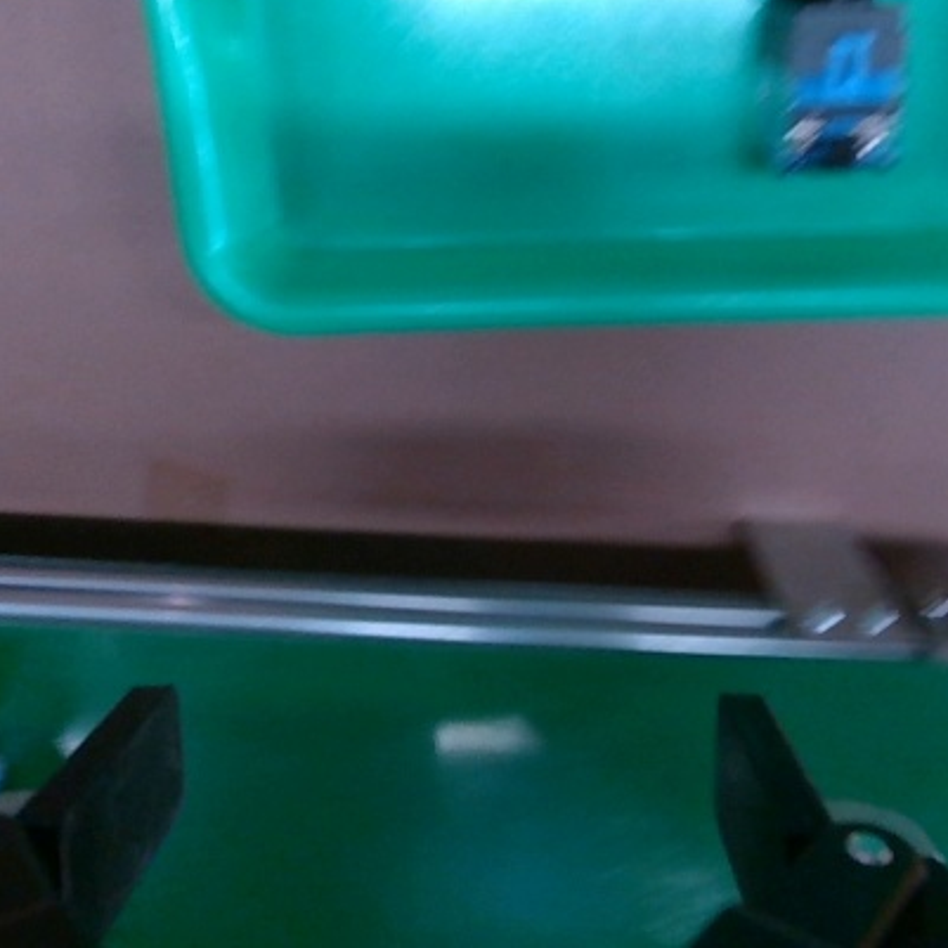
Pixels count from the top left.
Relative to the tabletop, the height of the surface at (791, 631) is 6 cm.
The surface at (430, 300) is 2 cm above the tabletop.
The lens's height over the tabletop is 27 cm.
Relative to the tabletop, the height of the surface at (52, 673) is 7 cm.
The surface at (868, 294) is 2 cm above the tabletop.
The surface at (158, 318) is 0 cm above the tabletop.
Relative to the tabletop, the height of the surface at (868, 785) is 7 cm.
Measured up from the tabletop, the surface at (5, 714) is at 7 cm.
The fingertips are 14 cm off the tabletop.
